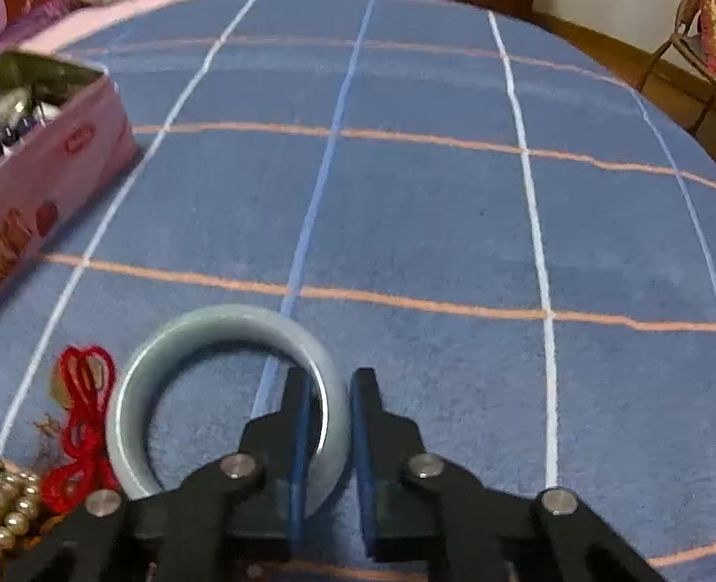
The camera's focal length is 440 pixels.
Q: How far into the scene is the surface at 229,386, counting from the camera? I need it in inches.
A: 5.2 in
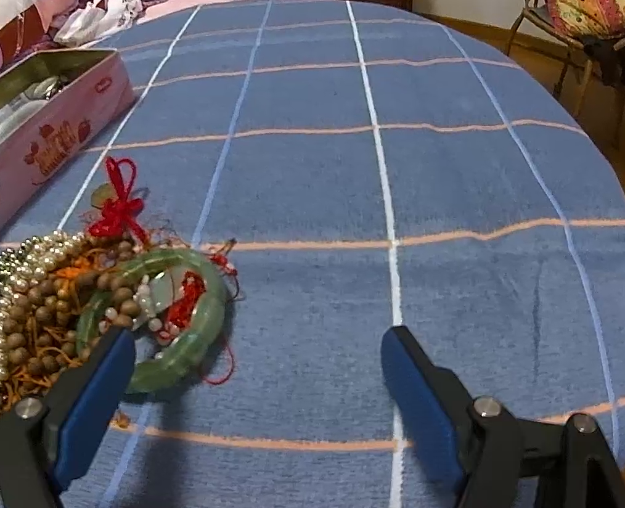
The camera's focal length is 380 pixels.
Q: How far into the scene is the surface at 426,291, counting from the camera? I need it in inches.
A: 5.9 in
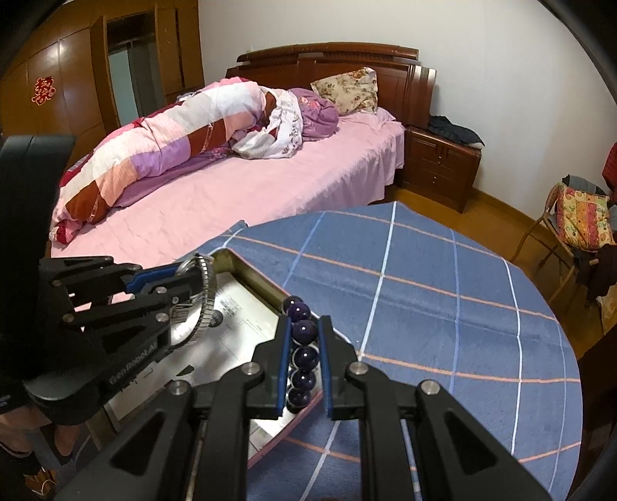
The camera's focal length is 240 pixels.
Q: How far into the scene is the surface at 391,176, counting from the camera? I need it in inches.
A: 47.3 in
